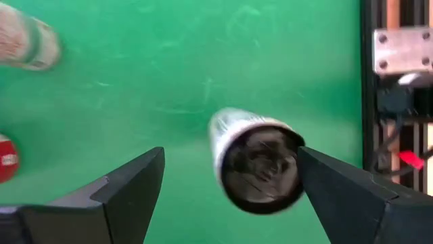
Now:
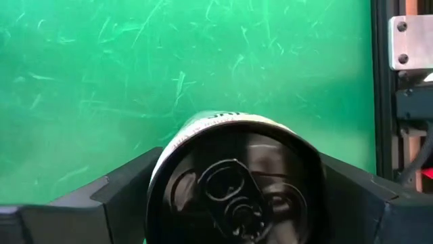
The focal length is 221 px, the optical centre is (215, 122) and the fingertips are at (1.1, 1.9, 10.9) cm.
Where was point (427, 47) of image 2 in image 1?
[403, 55]
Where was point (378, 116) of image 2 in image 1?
[364, 108]
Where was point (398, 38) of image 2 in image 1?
[379, 48]
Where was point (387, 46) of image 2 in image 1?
[371, 53]
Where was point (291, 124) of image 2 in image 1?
[293, 116]
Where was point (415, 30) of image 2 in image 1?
[393, 41]
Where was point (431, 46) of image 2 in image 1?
[406, 54]
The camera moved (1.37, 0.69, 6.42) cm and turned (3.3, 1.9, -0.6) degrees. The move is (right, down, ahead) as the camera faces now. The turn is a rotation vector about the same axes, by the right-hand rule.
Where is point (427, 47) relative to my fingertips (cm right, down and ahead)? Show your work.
Match in image 1: (403, 55)
Lens distortion: small
Without the rotation = (403, 55) rotated by (-3.3, -1.9, 0.6) degrees = (389, 72)
Shift in x = 389 - 427 = -38 px
Pixels from centre = 389 - 215 = 174 px
Depth = (focal length * move right - pixels from centre * move ahead) / shift = (221 * 1.37 - 174 * 6.42) / (-38) = (302.77 - 1117.08) / (-38) = -814.31 / (-38) = 21.4 cm
Right of the camera ≈ 20.8 cm
Down from the camera ≈ -7.4 cm
Offset = (right, down, depth) - fingertips = (20.8, -7.4, 21.4) - (1.1, 1.9, 10.9) = (19.7, -9.3, 10.5) cm
Is that point where the fingertips would close? no
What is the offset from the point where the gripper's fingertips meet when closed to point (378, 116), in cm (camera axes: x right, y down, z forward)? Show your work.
Match in image 1: (364, 108)
Lens distortion: small
Without the rotation = (364, 108) rotated by (-3.3, -1.9, 0.6) degrees = (353, 122)
Shift in x = 353 - 378 = -25 px
Pixels from centre = 353 - 215 = 138 px
Depth = (focal length * move right - pixels from centre * move ahead) / shift = (221 * 1.37 - 138 * 6.42) / (-25) = (302.77 - 885.96) / (-25) = -583.19 / (-25) = 23.3 cm
Right of the camera ≈ 17.5 cm
Down from the camera ≈ -0.7 cm
Offset = (right, down, depth) - fingertips = (17.5, -0.7, 23.3) - (1.1, 1.9, 10.9) = (16.4, -2.6, 12.4) cm
Is that point where the fingertips would close? no
